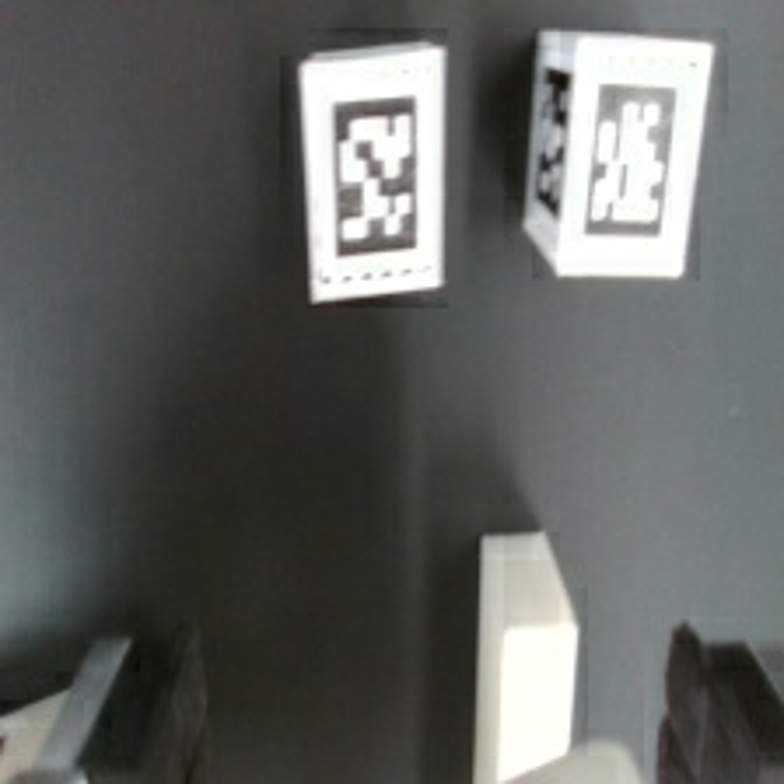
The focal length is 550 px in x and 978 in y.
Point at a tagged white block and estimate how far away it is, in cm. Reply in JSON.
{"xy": [372, 117], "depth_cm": 12.6}
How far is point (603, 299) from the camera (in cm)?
16.9
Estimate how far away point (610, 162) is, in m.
0.13
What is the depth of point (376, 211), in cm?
13.0
